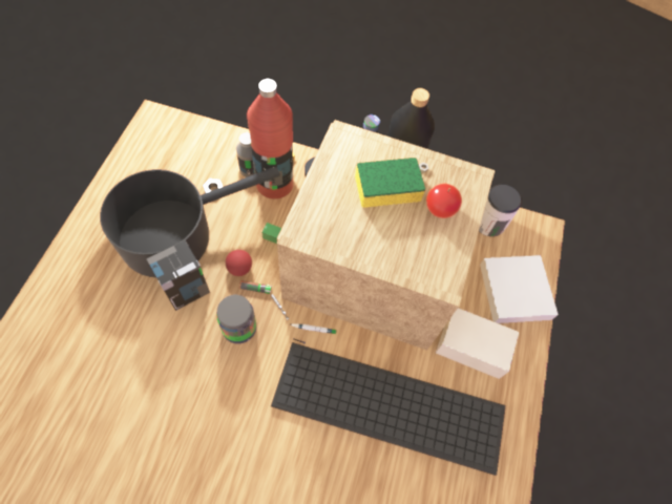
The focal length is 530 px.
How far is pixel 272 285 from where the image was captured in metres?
1.118

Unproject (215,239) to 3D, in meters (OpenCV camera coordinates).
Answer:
(-0.265, -0.027, 1.160)

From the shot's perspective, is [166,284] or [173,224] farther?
[173,224]

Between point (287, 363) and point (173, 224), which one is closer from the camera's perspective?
point (287, 363)

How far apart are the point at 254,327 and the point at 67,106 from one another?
182.3 cm

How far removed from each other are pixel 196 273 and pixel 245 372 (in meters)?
0.215

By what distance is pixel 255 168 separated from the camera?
3.759 feet

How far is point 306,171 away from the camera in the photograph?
4.052 ft

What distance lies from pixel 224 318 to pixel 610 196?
1938 mm

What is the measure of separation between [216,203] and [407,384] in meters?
0.582

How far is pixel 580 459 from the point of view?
5.792 feet

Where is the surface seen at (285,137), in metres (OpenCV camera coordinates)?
(-0.101, -0.227, 1.042)

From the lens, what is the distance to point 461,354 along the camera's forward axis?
1.024 metres

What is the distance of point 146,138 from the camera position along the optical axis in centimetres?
127.6

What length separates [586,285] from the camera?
2069 millimetres

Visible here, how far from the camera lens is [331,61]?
2.545 metres

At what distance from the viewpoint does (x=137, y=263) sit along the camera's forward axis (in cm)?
105.2

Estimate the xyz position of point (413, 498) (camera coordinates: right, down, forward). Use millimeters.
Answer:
(138, 442, 944)

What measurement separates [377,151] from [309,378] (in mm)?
452

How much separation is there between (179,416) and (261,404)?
15.4 centimetres

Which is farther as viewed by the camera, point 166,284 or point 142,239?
point 142,239
